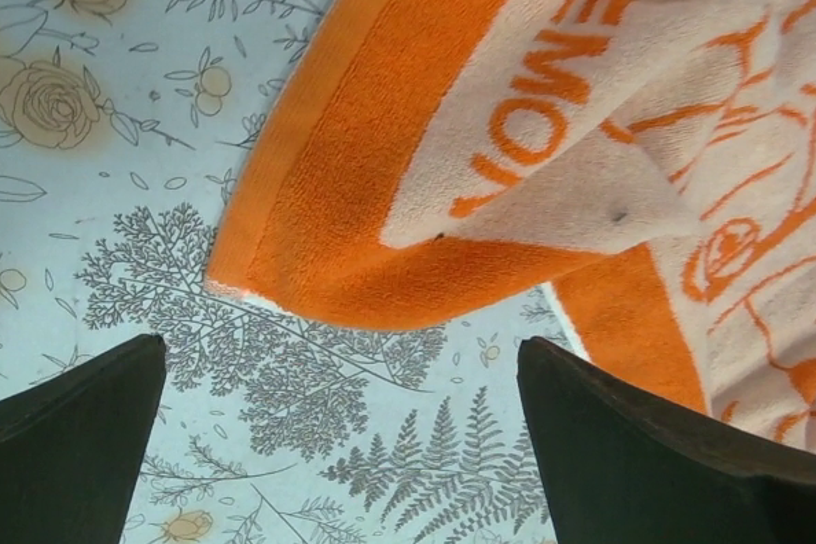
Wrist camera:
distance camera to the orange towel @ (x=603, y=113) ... 20.9 cm
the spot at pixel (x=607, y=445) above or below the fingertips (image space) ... below
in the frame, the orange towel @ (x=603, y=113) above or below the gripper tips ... above
